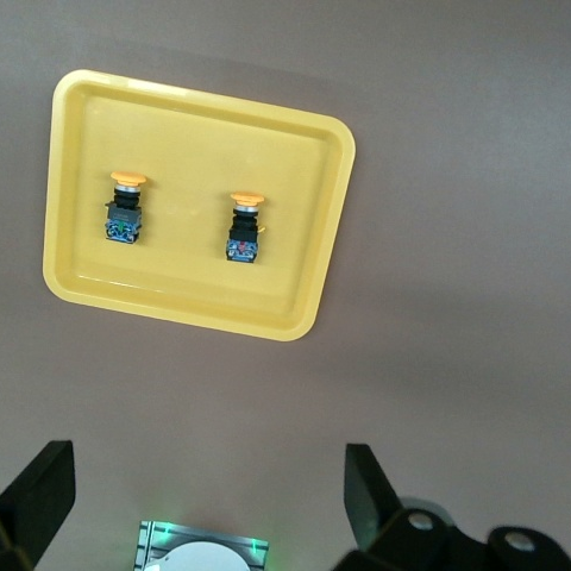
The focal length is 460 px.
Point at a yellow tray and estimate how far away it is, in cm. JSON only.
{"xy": [201, 148], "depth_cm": 53.2}
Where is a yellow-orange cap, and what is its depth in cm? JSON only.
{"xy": [127, 179], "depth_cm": 52.1}
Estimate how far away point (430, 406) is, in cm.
61.2
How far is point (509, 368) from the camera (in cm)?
59.2
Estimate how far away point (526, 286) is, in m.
0.562
